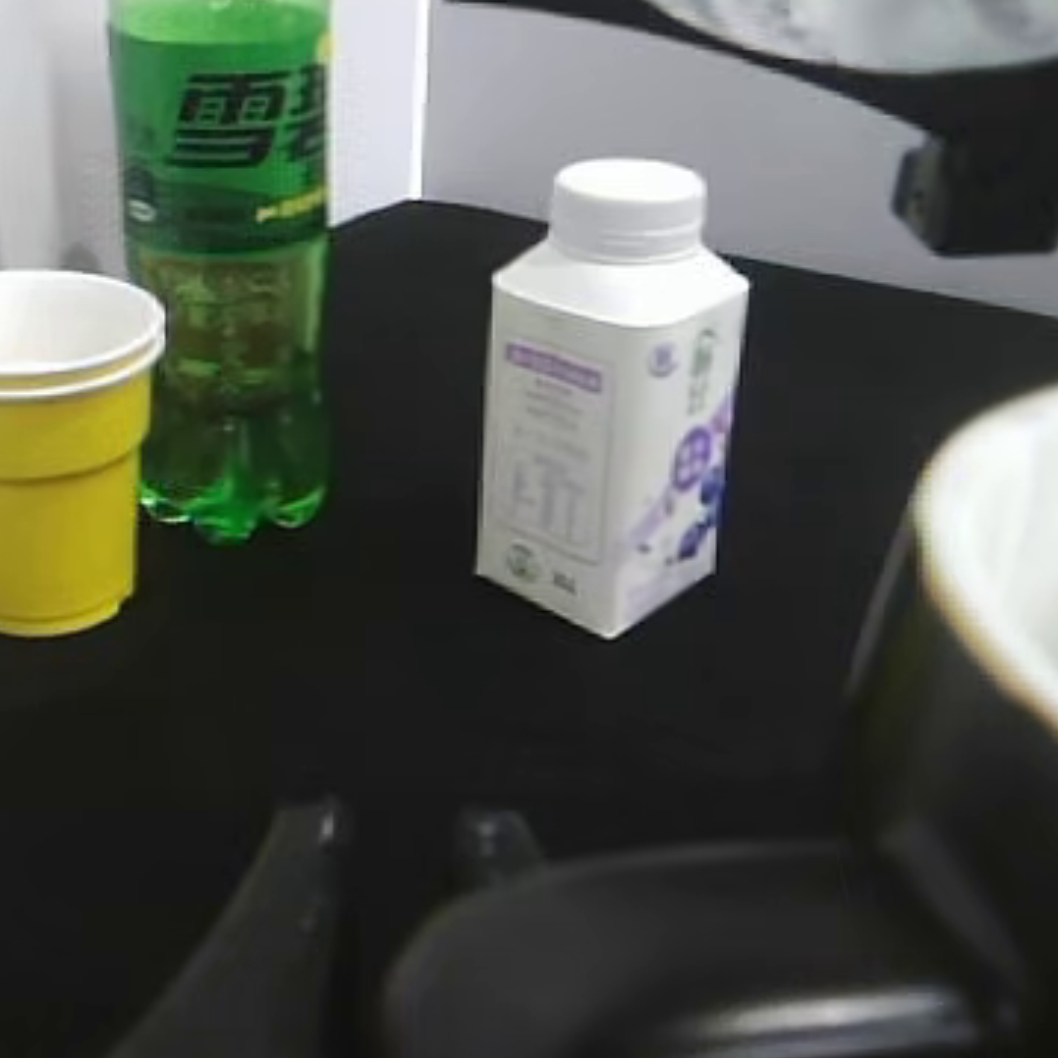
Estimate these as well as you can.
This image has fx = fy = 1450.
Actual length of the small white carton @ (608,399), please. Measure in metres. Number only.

0.129

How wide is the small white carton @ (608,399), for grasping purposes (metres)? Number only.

0.068

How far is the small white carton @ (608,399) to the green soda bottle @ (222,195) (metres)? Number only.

0.120

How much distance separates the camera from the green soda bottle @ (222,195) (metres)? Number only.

0.400

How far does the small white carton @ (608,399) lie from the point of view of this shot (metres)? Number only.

0.380

